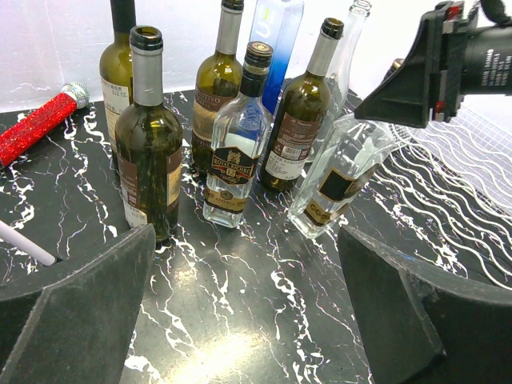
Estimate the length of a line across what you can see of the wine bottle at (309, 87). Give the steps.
Actual span ≈ 28.8 cm
Opposite edges: (273, 189), (335, 19)
Apparent span = √((335 − 273)² + (189 − 19)²) = 181 px
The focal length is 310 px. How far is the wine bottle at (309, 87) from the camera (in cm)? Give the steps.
Depth = focal length × actual span ÷ apparent span = 310 × 28.8 ÷ 181 = 49.3 cm
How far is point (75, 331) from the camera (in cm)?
8.3
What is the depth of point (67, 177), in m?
0.513
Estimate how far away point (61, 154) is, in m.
0.544
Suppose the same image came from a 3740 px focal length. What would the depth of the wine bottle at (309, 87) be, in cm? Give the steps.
Depth = focal length × actual span ÷ apparent span = 3740 × 28.8 ÷ 181 = 595.1 cm
